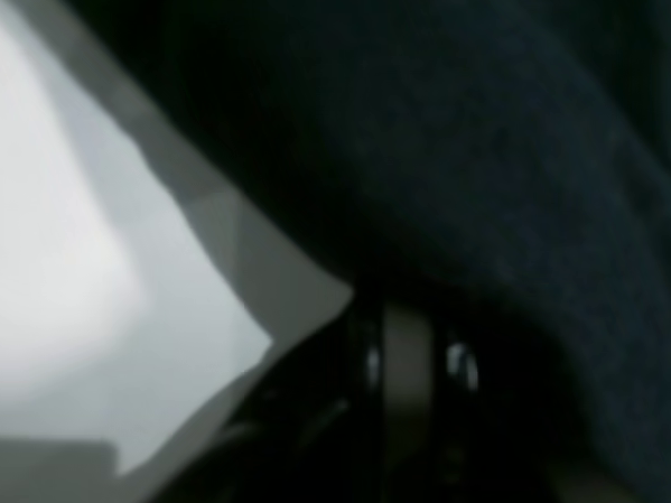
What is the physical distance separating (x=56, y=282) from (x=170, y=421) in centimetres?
2.9

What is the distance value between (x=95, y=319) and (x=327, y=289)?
39mm

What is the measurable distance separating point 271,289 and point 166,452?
0.03m

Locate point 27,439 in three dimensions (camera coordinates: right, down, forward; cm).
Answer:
(-5.0, 3.1, 10.2)

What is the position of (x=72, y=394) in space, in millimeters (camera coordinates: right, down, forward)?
(-43, 24, 104)

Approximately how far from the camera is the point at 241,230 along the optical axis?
0.11 m

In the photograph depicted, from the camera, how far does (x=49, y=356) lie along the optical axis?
0.10 metres

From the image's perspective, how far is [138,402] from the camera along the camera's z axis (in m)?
0.11

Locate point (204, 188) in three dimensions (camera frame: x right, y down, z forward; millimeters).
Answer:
(-22, -10, 108)

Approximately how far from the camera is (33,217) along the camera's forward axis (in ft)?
0.34

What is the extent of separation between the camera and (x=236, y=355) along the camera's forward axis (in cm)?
11.0

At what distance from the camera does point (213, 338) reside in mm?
109

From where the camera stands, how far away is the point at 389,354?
3.62 inches

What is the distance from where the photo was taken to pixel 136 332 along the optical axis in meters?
0.11

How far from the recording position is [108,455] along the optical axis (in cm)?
10.5

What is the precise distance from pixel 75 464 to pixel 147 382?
1.8 centimetres
